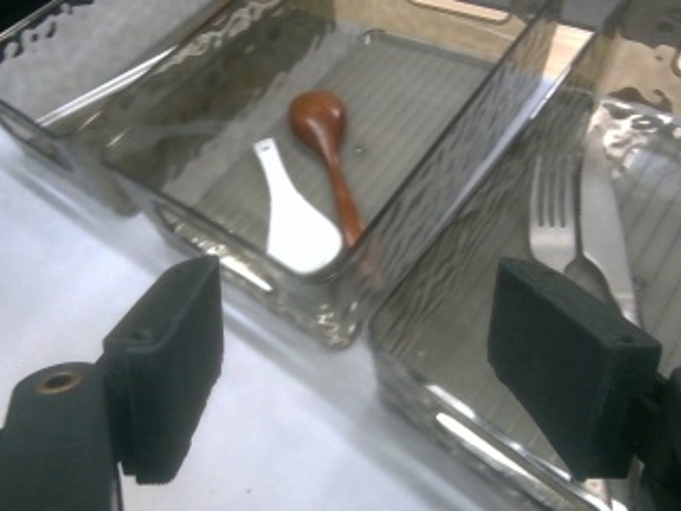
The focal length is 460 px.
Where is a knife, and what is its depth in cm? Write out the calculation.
Location: (599, 209)
Edges: (581, 233), (621, 225)
Size in the image = √((621 − 581)² + (233 − 225)²) = 41 px
Physical size ≈ 2.3 cm
Distance from the camera = focal length × physical size / size in the image = 460 × 2.3 / 41 = 25.8 cm
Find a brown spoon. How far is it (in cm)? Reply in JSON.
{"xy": [316, 107], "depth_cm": 32.7}
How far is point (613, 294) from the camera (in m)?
0.23
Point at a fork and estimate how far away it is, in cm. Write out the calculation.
Location: (552, 205)
Edges: (530, 214), (574, 213)
Size in the image = √((574 − 530)² + (214 − 213)²) = 44 px
Physical size ≈ 2.6 cm
Distance from the camera = focal length × physical size / size in the image = 460 × 2.6 / 44 = 27.2 cm
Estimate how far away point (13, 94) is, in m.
0.37
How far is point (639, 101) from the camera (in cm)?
30.1
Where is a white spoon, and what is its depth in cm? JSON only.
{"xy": [303, 235], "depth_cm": 27.4}
